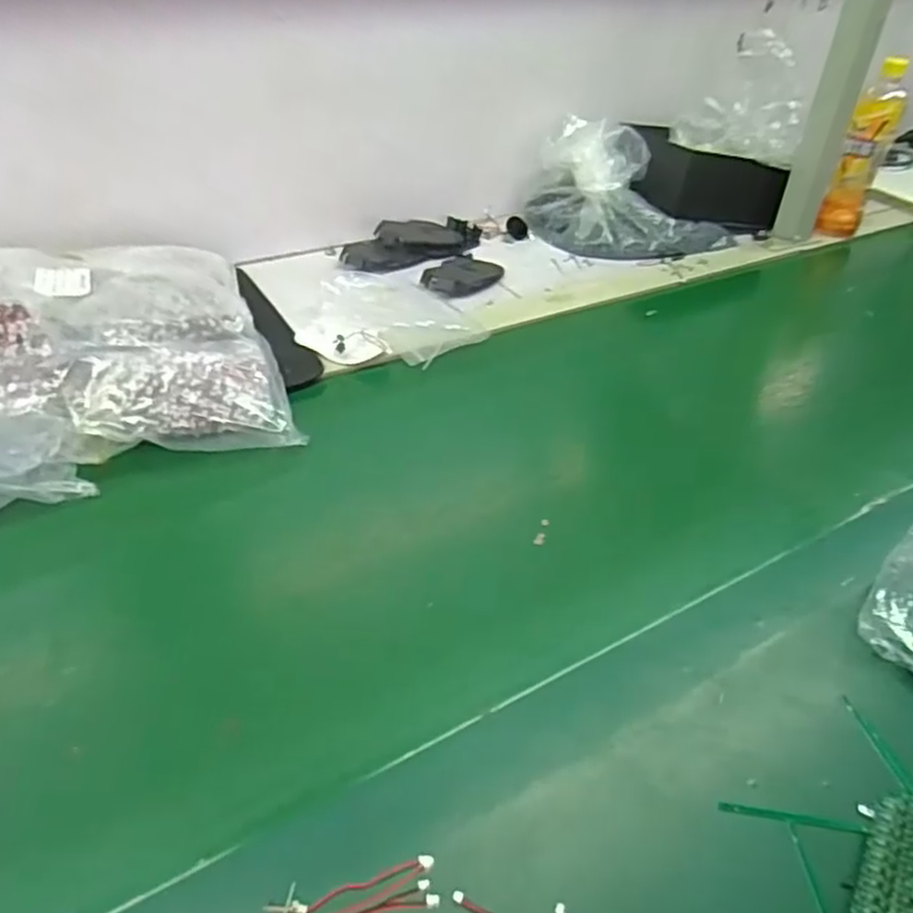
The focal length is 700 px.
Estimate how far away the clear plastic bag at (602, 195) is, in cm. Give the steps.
Endpoints: (530, 230), (726, 230)
Actual size ≈ 26.6 cm
Apparent size = 726 − 530 = 196 px
Distance from the camera = focal length × actual size / apparent size = 700 × 26.6 / 196 = 95.0 cm
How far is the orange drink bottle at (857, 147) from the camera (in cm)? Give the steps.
Endpoints: (897, 56), (835, 237)
Actual size ≈ 26.7 cm
Apparent size = √((897 − 835)² + (237 − 56)²) = 191 px
Distance from the camera = focal length × actual size / apparent size = 700 × 26.7 / 191 = 97.9 cm
